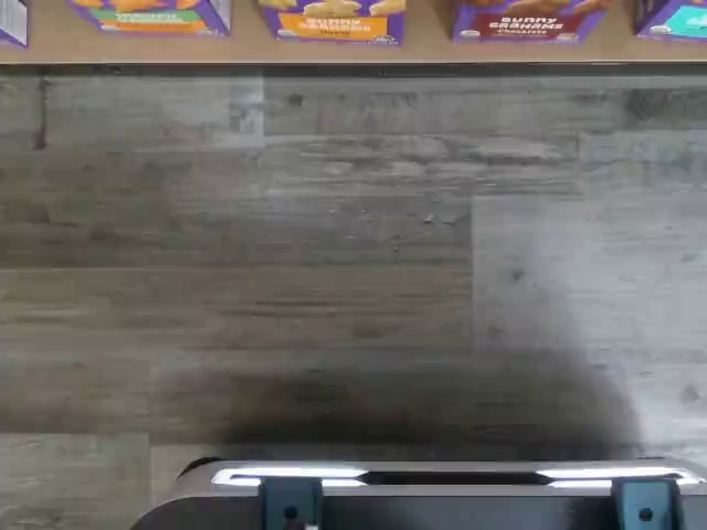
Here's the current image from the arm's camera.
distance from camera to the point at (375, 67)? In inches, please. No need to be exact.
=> 31 in.
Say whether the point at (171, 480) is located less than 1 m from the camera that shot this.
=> Yes
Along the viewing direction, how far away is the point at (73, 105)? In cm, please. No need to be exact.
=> It's roughly 80 cm from the lens.
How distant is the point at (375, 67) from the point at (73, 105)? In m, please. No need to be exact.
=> About 0.36 m apart.
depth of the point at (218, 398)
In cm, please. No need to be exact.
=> 80 cm from the camera.
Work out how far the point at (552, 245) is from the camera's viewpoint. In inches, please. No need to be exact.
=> About 31 in.
